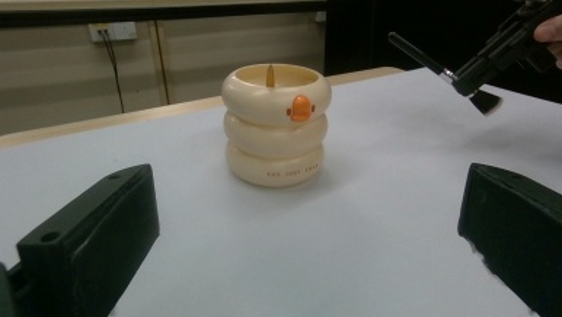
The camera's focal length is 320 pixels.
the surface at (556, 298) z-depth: 6.3 cm
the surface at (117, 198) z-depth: 7.1 cm
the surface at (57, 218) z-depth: 6.1 cm
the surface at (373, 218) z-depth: 27.6 cm
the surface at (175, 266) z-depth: 22.5 cm
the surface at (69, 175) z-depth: 31.6 cm
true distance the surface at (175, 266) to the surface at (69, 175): 17.8 cm
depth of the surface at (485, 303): 20.8 cm
